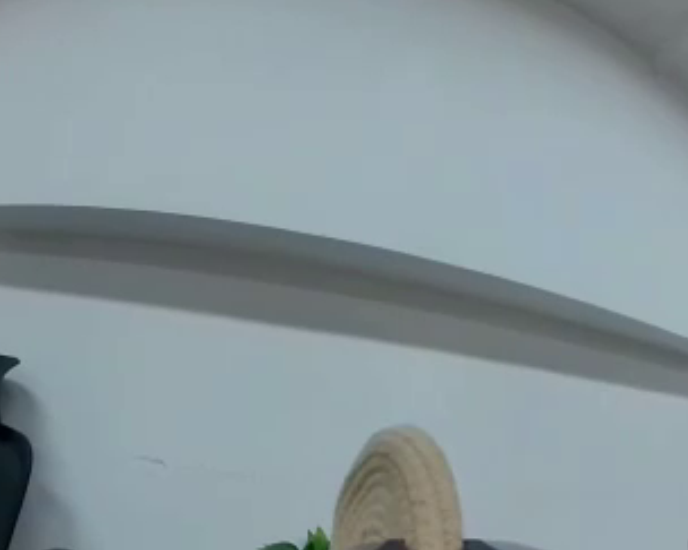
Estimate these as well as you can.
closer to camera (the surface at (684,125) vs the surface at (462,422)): The surface at (462,422).
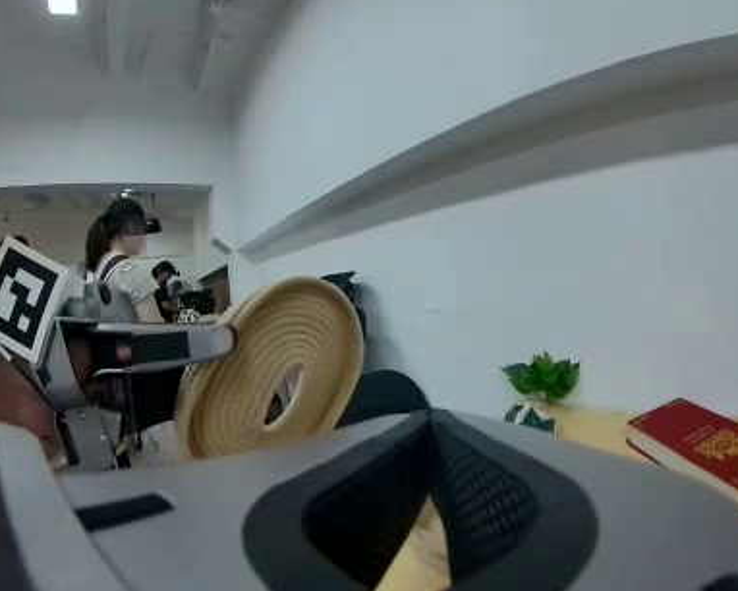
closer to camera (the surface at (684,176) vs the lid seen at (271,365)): The lid seen at (271,365).
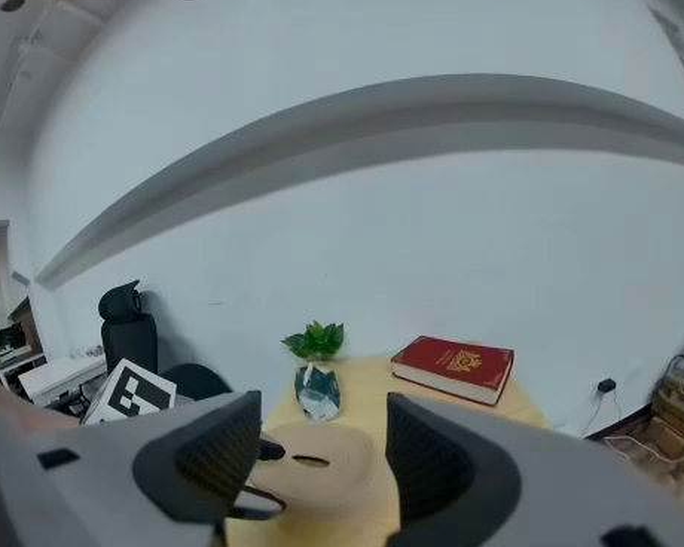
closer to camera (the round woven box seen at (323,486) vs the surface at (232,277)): The round woven box seen at (323,486).
